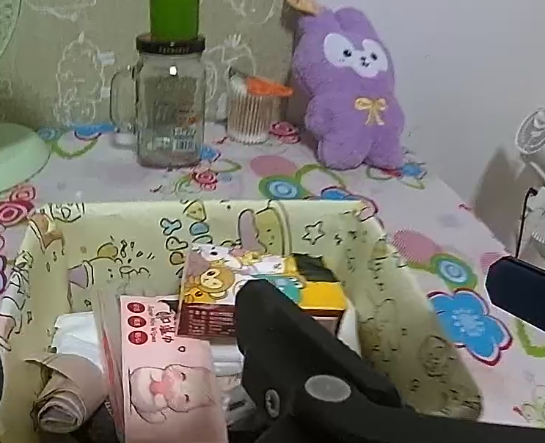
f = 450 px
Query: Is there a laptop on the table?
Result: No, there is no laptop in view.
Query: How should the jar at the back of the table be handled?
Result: Grip it gently but firmly and keep it upright.
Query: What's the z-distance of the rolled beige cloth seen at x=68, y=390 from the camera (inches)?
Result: 6.2
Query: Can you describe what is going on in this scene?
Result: A dark gripper reaches over a pale yellow, cartoon-printed bin holding a pink packet, a colorful cartoon box and some rolled or folded fabric. The bin sits on a table with a bright flowery cover. Behind it are a clear jar with a handle, a small container of thin sticks and a purple plush toy.
